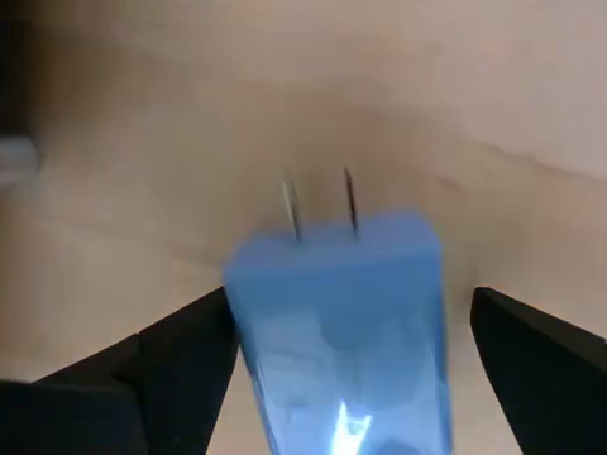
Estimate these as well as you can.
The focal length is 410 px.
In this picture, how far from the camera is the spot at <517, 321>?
0.082 m

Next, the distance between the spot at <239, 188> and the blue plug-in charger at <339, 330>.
0.045 m

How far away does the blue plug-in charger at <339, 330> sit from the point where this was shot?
0.085 m

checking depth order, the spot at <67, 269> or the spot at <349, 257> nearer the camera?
The spot at <349, 257>

